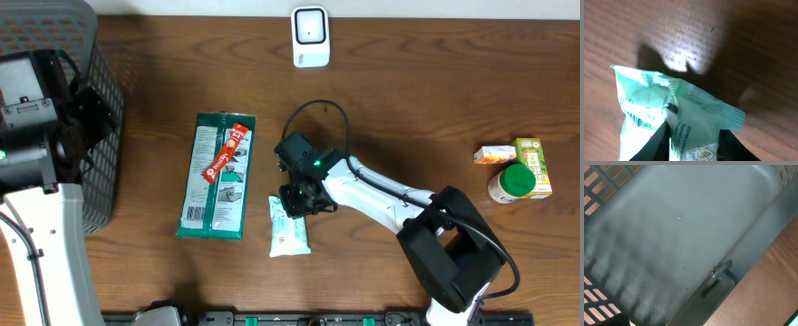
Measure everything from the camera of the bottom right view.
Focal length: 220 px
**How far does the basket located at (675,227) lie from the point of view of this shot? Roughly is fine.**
Roughly 42 cm

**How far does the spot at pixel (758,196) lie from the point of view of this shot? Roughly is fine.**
Roughly 41 cm

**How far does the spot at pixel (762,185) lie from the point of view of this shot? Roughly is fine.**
Roughly 42 cm

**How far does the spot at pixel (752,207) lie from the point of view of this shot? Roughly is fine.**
Roughly 41 cm

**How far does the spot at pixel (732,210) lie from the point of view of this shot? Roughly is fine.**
Roughly 41 cm

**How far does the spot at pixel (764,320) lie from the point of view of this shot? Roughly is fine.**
Roughly 38 cm

